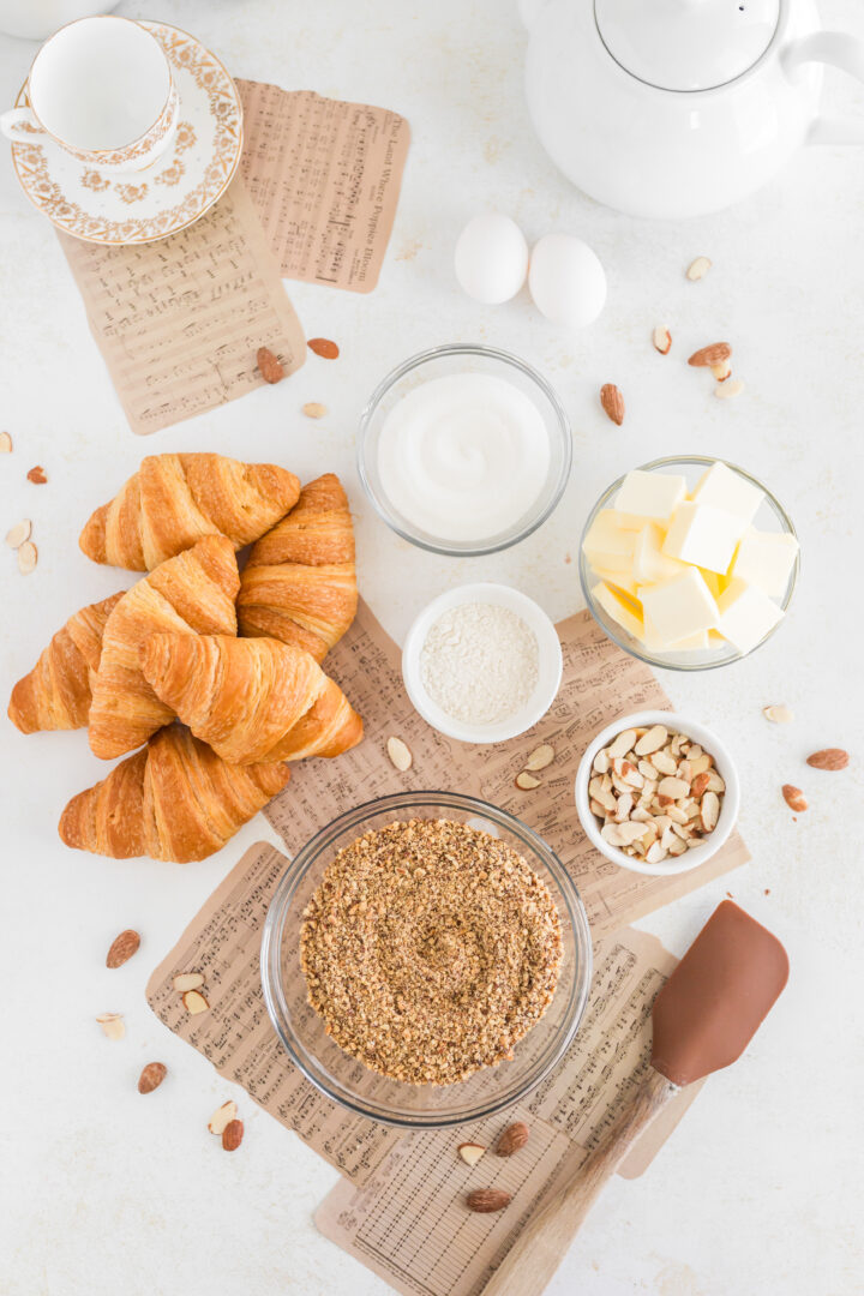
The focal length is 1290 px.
Q1. From this photo, how wide is the large glass bowl of ground almonds at (426,960)? I need it in centimeters. Roughly is fine. Tell me briefly.
A1. 20 centimetres, roughly.

Q2. real length of the golden brown croissant at (168,803)? I need it in centimeters. Roughly is fine. Answer in a sentence.
A2. My estimate is 14 centimetres.

Q3. Can I get the width of the white saucer? I need it in centimeters. Roughly is fine. Answer in a sentence.
A3. I'd put it at 14 centimetres.

Q4. How far away from the viewer does the white saucer sit? I need it in centimeters. Roughly is fine. Answer in a sentence.
A4. The depth is 79 centimetres.

Q5. To pick up the glass bowl at (354,1072), how wide is it across? I need it in centimeters. Roughly is fine. Tell me briefly.
A5. Best guess: 20 centimetres.

Q6. Please report the distance between the lens and the large glass bowl of ground almonds at (426,960). I need it in centimeters. Roughly is fine. Tell me briefly.
A6. Estimated at 75 centimetres.

